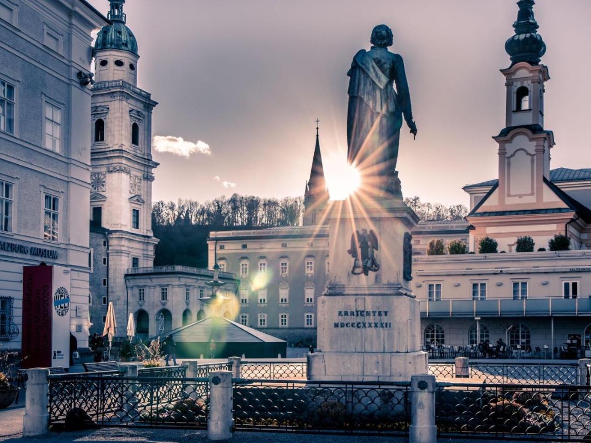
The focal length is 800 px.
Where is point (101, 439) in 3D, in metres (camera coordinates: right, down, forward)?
(-3.31, 3.71, 13.67)

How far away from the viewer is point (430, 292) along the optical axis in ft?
184

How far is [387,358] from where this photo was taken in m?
15.3

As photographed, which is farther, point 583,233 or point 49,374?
point 583,233

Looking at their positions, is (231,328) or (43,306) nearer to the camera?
(43,306)

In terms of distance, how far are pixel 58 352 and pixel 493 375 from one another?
1433 centimetres

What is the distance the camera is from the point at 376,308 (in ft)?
51.1

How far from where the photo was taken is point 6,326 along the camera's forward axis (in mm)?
31608

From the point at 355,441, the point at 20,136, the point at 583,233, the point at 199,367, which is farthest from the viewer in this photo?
the point at 583,233

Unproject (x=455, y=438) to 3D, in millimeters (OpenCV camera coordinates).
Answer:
(2655, 3609, 13359)

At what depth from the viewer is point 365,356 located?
15.4m

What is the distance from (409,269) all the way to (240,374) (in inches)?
349

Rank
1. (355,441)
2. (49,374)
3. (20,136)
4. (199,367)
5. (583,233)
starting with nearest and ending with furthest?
(355,441)
(49,374)
(199,367)
(20,136)
(583,233)

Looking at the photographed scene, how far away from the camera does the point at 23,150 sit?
33.0m

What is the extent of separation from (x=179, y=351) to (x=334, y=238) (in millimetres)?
23456

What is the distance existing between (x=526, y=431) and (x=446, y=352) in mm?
39004

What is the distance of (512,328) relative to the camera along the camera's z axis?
53.5 meters

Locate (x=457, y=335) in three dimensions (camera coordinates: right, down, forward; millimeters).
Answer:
(11049, 7769, 54719)

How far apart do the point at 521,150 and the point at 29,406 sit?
57345mm

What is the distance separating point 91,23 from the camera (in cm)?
3803

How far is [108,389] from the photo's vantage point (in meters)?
17.5

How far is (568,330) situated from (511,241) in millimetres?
13232

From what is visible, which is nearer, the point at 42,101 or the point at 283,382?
the point at 283,382
